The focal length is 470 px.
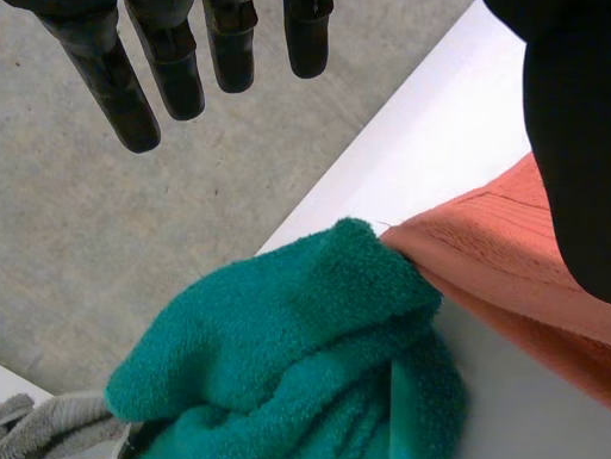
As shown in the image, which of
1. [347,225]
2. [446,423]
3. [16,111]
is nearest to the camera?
[446,423]

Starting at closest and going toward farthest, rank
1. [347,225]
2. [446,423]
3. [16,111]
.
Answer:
1. [446,423]
2. [347,225]
3. [16,111]

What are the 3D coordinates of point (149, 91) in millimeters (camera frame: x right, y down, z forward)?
(-201, -178, 616)

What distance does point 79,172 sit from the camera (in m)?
0.612

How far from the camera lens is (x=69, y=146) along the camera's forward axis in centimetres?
60.5

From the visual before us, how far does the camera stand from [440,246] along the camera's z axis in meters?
0.214

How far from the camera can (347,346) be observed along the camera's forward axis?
0.210 meters

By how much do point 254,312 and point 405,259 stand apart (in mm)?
77

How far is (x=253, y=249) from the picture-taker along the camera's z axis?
68.3cm

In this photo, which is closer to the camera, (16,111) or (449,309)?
(449,309)

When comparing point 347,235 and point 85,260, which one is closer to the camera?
point 347,235

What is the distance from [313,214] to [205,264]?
0.190 meters

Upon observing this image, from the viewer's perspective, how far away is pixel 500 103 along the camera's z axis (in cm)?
37.9

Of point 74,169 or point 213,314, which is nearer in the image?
point 213,314

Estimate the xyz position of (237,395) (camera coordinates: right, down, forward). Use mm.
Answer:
(-37, 91, 253)

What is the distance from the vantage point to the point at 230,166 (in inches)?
25.86

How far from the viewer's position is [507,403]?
18.9 cm

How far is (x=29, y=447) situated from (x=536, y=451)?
0.300 meters

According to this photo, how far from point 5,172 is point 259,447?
0.555m

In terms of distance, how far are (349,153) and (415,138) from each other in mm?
179

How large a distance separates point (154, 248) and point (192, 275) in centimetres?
6.5

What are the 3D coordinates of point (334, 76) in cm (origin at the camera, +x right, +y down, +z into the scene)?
(4.1, -21.6, 67.1)

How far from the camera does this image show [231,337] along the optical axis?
23.7 cm
